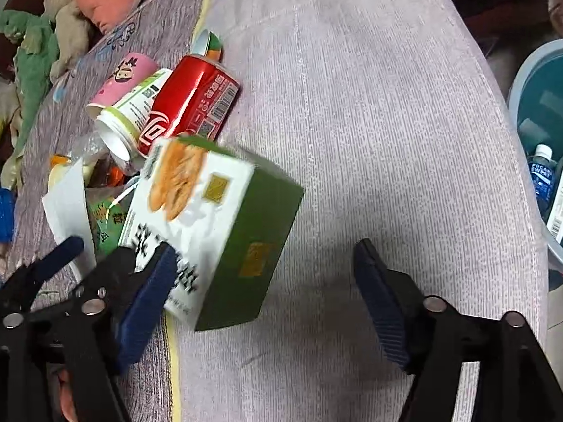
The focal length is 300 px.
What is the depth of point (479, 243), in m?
0.132
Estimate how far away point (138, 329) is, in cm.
7.2
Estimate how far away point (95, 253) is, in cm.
22.8
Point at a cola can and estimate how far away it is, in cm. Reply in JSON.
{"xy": [186, 107], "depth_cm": 22.4}
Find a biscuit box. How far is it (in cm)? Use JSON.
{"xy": [211, 225], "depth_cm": 14.9}
